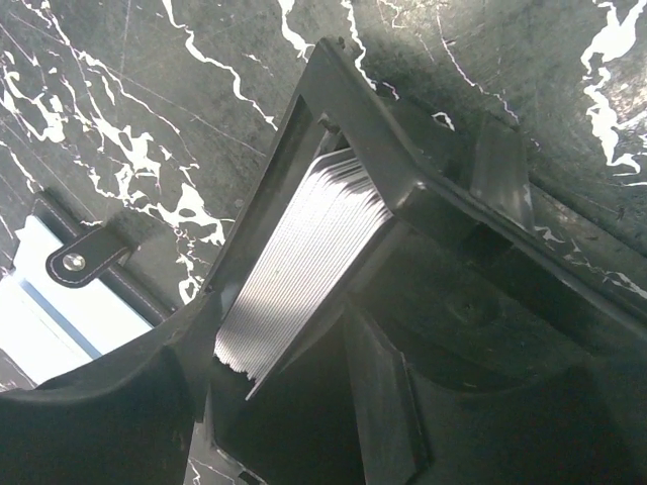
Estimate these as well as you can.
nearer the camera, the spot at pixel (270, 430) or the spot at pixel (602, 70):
The spot at pixel (602, 70).
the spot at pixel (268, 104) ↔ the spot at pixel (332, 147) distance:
2.6 inches.
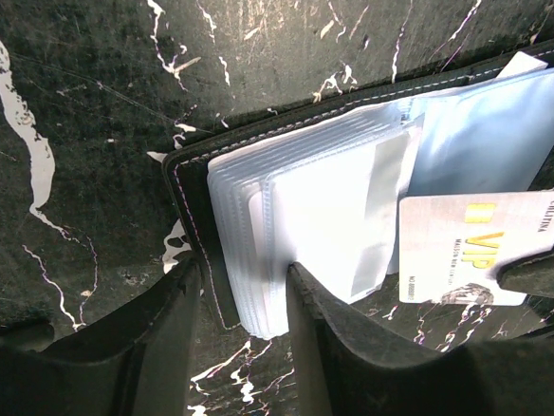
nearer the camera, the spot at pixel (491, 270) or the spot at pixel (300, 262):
The spot at pixel (300, 262).
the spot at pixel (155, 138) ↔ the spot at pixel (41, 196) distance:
1.4 inches.
